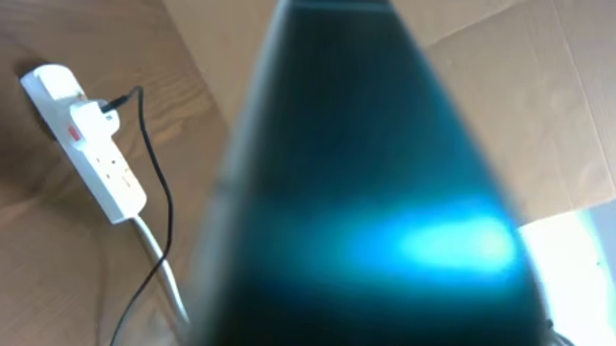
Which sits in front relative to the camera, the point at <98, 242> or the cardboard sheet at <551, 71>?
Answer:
The point at <98, 242>
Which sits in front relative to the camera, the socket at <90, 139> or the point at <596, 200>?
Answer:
The socket at <90, 139>
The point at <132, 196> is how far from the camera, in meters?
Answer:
Approx. 0.575 m
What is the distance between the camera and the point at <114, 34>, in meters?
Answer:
Approx. 0.714 m
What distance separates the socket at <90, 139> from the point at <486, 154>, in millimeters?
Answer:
Approx. 691 mm
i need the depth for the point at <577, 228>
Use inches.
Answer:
Approx. 134.6 in
